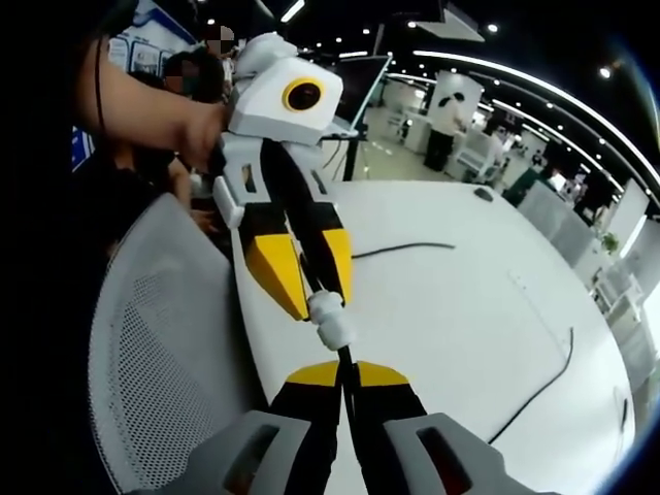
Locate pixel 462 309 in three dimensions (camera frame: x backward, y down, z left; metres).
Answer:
(-0.347, 0.098, -0.225)

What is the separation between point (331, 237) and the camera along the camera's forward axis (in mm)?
139

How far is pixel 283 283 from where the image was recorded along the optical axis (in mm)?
109

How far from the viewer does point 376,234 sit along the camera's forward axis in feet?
1.51

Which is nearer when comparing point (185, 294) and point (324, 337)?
point (324, 337)

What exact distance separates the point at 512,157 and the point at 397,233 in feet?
18.52

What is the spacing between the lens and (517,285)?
421 millimetres

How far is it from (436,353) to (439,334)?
0.04m

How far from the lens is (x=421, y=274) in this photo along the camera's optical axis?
1.299 feet

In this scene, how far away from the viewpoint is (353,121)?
47.8cm

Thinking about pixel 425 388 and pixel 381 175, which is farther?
pixel 381 175

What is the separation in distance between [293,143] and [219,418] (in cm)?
28.6

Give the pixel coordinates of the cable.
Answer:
(342,372)

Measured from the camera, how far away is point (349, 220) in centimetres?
48.2

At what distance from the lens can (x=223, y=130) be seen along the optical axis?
0.13 m

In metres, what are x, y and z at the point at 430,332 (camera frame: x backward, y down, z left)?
(-0.308, 0.120, -0.143)

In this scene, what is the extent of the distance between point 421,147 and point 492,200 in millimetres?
3415

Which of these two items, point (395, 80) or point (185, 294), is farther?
point (395, 80)
